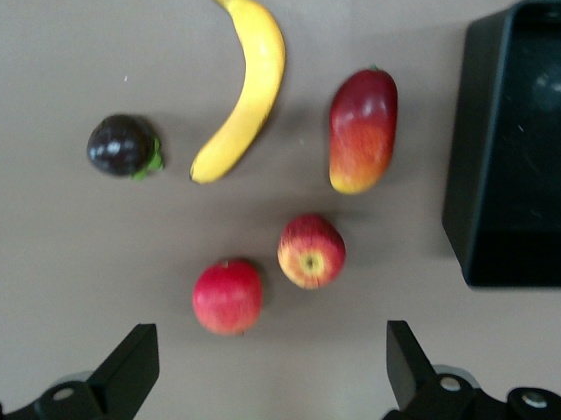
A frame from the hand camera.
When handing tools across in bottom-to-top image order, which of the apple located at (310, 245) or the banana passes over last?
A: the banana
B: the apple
A

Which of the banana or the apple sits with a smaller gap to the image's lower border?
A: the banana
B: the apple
B

